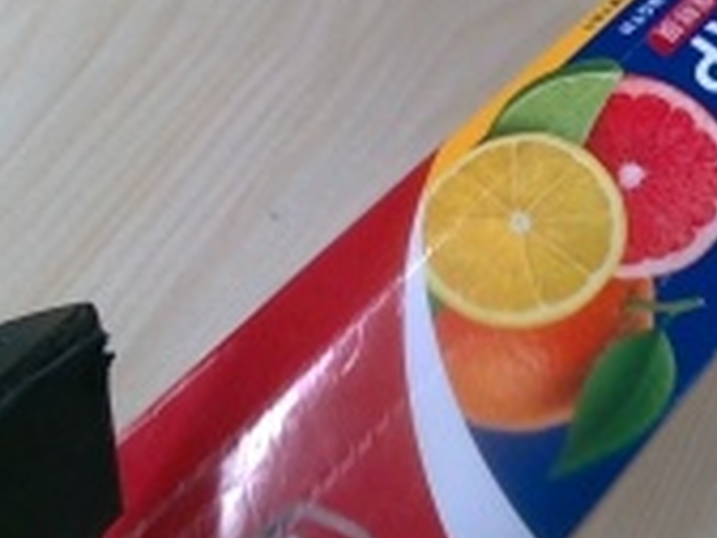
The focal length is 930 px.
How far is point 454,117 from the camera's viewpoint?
26.5 centimetres

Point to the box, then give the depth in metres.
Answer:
[552, 254], 0.121 metres

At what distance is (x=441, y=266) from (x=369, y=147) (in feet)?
0.478

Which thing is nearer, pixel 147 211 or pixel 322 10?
pixel 147 211

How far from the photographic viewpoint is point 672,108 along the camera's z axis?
139 millimetres

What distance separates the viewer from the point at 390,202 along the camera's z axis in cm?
12.7

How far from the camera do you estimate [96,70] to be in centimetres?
27.4

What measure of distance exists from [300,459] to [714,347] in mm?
62

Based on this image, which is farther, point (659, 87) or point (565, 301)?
point (659, 87)

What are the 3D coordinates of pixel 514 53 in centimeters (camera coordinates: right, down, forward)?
(4.7, -6.4, 27.4)

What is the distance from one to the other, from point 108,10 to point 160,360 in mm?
112

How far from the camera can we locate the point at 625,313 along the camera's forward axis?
12.7 cm

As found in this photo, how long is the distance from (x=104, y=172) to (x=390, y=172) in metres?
0.077

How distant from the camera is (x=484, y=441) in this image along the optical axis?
10.9 cm

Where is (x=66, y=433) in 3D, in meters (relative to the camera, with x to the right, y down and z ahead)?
(-0.026, 0.015, 0.085)

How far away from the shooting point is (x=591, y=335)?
0.404 ft

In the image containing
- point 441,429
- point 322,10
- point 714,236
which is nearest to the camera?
point 441,429

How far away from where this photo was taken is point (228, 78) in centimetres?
27.2
